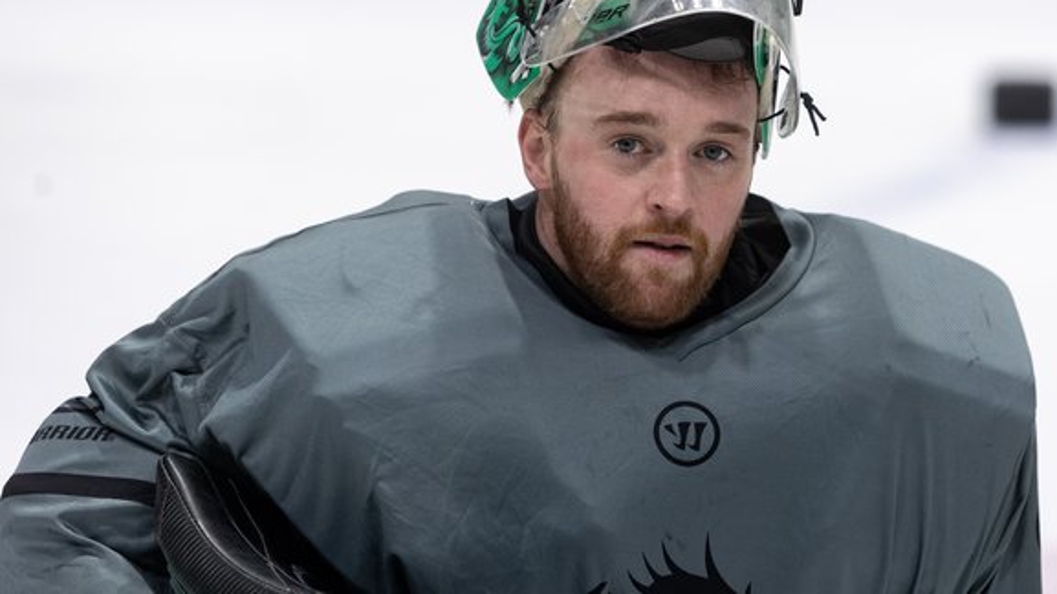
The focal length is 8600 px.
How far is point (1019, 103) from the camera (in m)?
9.584
